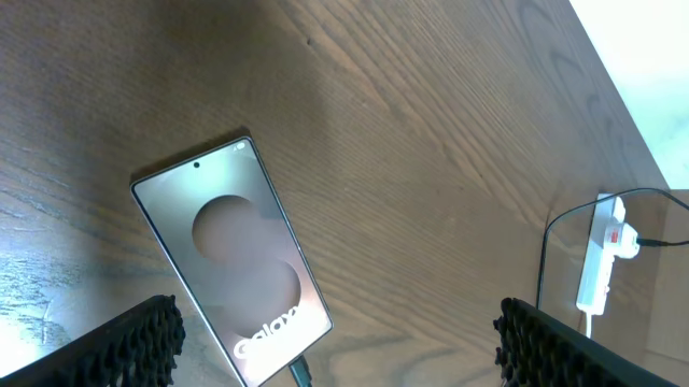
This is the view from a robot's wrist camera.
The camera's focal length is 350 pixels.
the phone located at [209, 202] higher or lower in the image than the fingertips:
higher
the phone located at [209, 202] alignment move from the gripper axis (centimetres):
left by 8.6, down by 2.9
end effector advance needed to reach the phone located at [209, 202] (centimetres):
12.4
